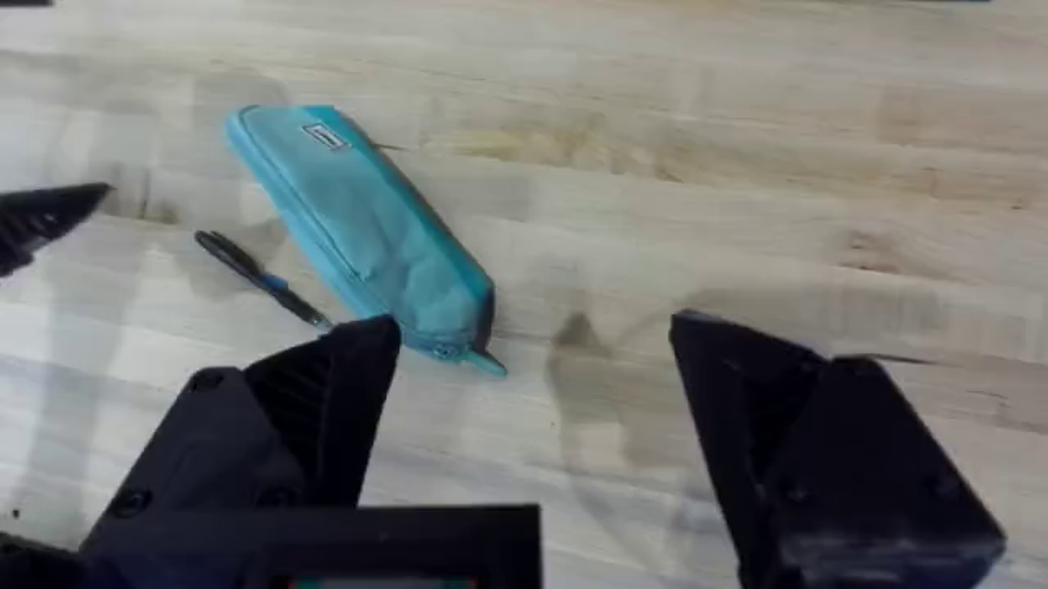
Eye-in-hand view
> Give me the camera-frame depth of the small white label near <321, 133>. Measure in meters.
~0.439m
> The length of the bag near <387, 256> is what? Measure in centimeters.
~25.0cm
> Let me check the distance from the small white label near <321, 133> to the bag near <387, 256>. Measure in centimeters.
~11.6cm
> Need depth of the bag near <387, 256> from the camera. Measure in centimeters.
~39.8cm
